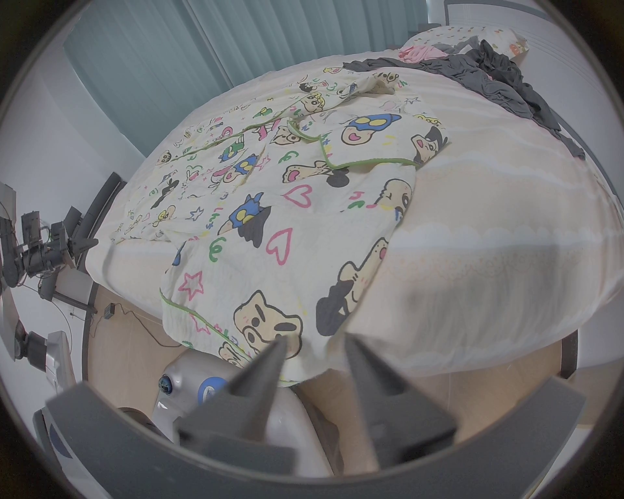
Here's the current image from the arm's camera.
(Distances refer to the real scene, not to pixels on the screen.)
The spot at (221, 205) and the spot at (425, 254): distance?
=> About 178 mm.
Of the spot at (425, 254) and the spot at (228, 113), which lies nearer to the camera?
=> The spot at (425, 254).
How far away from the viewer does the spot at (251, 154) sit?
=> About 189 mm.
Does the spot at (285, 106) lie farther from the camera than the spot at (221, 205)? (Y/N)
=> Y.
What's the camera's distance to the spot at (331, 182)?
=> About 126 mm.
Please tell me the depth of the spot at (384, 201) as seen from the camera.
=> About 106 mm.
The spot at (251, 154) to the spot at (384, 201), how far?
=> About 175 mm.
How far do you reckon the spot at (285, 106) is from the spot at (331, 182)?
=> About 243 mm.
